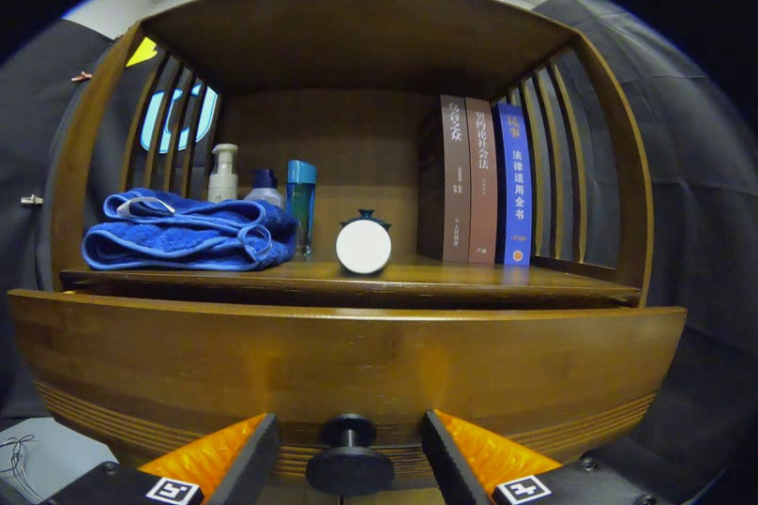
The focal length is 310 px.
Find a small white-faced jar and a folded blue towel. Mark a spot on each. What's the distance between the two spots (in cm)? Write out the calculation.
Small white-faced jar: at (363, 244), depth ≈ 20.4 cm
Folded blue towel: at (187, 233), depth ≈ 20.7 cm
Offset across the image ≈ 13.5 cm
Depth offset = 20.7 - 20.4 = 0.3 cm
Straight-line distance = √(offset across the image² + depth offset²) = √(13.5² + 0.3²) = 13.5 cm
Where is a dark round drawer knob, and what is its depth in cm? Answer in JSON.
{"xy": [349, 463], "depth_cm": 11.2}
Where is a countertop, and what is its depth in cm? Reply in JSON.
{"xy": [431, 282], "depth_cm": 18.7}
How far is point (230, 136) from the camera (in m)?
0.475
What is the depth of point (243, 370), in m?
0.137
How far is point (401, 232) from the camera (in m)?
0.521
